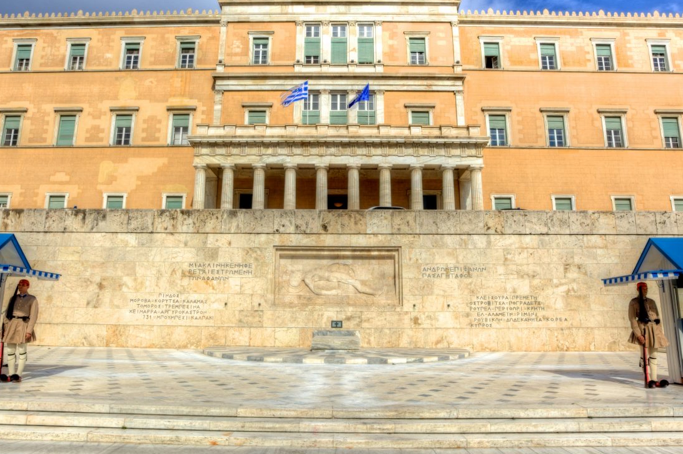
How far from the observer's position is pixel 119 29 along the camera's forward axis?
3908cm

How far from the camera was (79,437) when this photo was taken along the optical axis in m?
6.42

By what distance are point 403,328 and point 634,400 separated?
8.25m

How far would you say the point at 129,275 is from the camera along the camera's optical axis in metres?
16.1

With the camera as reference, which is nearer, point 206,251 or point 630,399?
point 630,399

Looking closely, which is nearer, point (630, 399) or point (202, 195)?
point (630, 399)

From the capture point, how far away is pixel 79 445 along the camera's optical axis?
626cm

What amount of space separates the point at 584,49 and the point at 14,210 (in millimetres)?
39196

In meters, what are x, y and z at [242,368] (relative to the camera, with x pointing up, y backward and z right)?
(-3.23, -11.49, -2.26)

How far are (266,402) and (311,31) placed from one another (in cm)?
3639

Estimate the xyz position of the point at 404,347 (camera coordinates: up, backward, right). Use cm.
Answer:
(-367, -1544, 191)

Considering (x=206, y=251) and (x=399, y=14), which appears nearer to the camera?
(x=206, y=251)

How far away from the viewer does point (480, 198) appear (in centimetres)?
3332

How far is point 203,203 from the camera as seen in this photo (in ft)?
108

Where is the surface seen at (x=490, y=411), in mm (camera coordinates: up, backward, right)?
(-2566, -7081, 2064)

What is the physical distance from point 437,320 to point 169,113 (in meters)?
29.4

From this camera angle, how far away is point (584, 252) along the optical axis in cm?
1633

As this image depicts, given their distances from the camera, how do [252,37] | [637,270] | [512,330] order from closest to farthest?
[637,270]
[512,330]
[252,37]

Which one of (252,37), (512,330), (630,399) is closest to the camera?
(630,399)

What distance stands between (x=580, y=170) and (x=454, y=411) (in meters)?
34.2

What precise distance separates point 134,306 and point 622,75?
38289 millimetres

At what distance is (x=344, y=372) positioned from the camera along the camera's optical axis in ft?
36.5

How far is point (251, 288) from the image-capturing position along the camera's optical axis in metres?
16.0
